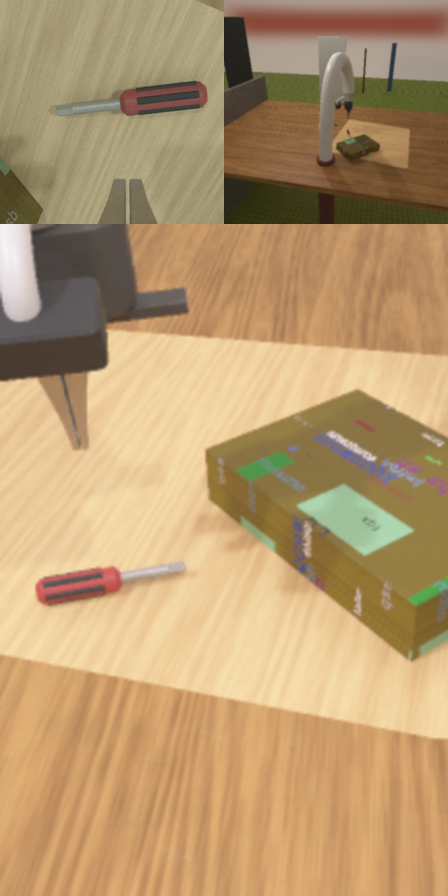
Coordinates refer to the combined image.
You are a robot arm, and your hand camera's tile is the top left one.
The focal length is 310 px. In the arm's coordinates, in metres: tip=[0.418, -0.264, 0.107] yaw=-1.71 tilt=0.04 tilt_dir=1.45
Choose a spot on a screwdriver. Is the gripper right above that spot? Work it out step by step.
Screwdriver: at (146, 100)
Going straight down, the gripper lands at: (134, 82)
Offset right in the picture: about 0.007 m
Offset up in the picture: about -0.005 m
Picture right, in the arm's axes = (cos(yaw), sin(yaw)) = (cos(-1.71), sin(-1.71)) = (-0.139, -0.990)
Picture up, in the arm's axes = (-sin(yaw), cos(yaw)) = (0.990, -0.139)
Move = offset right * picture right + offset up * picture up = 0.007 * (-0.139, -0.990) + (-0.005) * (0.990, -0.139) = (-0.006, -0.006) m
Goal = tip + move = (0.418, -0.264) + (-0.006, -0.006) = (0.412, -0.270) m
Distance to move = sqrt((-0.006)^2 + (-0.006)^2) = 0.008 m
Lined up (within 0.02 m)? 0.008 < 0.02, so yes
